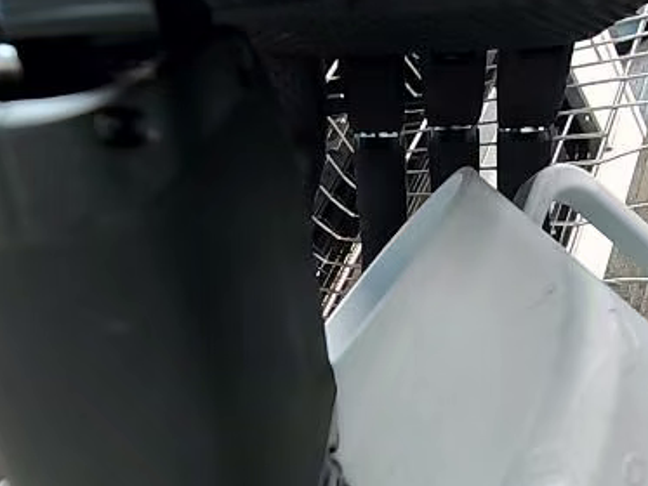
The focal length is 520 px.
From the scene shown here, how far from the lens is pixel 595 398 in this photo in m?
0.084

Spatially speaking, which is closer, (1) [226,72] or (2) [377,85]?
(1) [226,72]

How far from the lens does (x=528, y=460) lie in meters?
0.082

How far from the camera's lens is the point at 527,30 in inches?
2.78

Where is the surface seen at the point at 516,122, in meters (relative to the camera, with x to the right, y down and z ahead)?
(0.048, -0.030, 0.123)

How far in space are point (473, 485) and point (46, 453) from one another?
0.192 feet

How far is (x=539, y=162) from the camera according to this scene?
0.127 meters

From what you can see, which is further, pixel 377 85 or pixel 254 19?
pixel 377 85

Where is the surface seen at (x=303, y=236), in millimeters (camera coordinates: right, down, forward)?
(-2, -1, 66)

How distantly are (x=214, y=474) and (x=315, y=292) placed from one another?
0.074ft

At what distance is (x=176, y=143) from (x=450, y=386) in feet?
0.193

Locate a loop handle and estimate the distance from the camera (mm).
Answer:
[645,250], 129 mm

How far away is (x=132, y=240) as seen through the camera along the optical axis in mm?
48

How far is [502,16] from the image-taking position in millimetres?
65

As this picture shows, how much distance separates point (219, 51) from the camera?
2.17 inches

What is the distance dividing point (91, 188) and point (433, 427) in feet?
0.203

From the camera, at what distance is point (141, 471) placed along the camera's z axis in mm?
54

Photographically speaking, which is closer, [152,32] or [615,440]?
[152,32]
